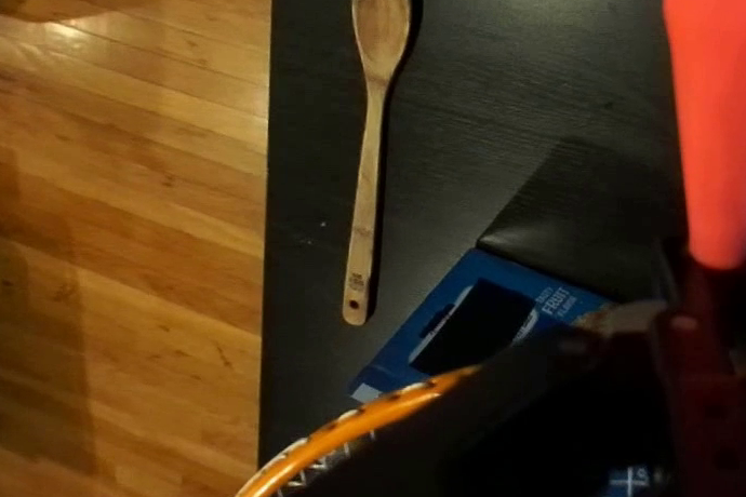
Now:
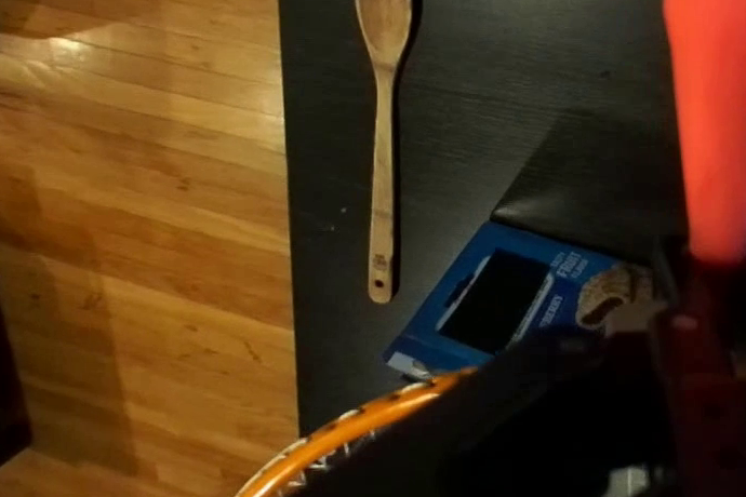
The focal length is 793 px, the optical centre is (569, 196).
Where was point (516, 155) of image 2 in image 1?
[508, 181]
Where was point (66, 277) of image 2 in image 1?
[40, 266]
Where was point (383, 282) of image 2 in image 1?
[358, 303]
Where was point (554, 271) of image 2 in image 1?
[539, 307]
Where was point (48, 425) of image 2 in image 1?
[7, 416]
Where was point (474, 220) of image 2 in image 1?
[458, 247]
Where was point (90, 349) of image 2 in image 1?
[58, 342]
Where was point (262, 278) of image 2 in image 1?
[240, 283]
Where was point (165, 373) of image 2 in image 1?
[133, 372]
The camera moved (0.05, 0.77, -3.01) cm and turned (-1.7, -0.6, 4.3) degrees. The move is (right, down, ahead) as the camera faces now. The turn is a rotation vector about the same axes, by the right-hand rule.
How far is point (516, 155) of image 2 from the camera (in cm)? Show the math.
Match in image 1: (508, 181)
Lens distortion: small
With the camera's turn undone = (508, 181) rotated by (1.7, 0.6, -4.3) degrees = (514, 162)
Disparity in y = 162 - 155 = 7 px, too small to triangulate
Depth by eye ≈ 62.0 cm
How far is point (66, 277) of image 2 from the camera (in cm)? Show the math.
Match in image 1: (40, 266)
Lens distortion: small
With the camera's turn undone = (40, 266) rotated by (1.7, 0.6, -4.3) degrees = (59, 281)
Disparity in x = 59 - 66 = -7 px, too small to triangulate
Depth by eye ≈ 197.5 cm
